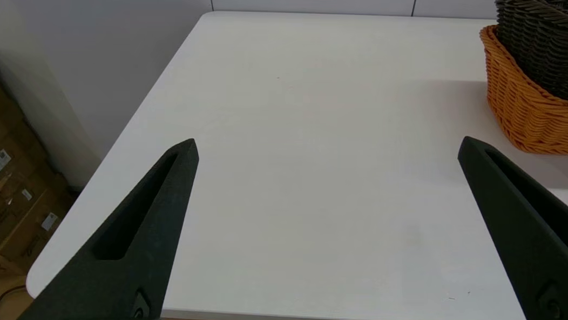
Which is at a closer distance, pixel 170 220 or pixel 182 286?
pixel 170 220

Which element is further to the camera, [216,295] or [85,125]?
[85,125]

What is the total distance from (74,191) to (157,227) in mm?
1325

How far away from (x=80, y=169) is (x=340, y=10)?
92.6cm

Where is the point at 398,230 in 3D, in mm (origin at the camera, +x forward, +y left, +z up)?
(322, -109, -66)

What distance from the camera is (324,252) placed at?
0.308 metres

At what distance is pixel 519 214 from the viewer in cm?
8.5

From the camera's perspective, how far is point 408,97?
0.480 metres

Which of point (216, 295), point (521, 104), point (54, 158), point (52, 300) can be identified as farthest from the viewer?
point (54, 158)

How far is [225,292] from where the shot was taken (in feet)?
0.935

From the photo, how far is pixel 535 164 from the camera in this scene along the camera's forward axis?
1.238ft

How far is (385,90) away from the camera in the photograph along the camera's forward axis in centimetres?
49.2

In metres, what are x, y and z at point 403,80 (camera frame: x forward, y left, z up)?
(0.510, -0.178, 0.118)

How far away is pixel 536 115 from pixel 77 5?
83.0 cm

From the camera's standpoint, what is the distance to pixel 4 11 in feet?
2.539

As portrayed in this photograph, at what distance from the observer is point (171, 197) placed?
0.097 meters

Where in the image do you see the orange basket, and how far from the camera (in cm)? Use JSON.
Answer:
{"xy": [557, 118], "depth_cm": 32.8}

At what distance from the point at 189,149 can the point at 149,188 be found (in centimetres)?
2.1
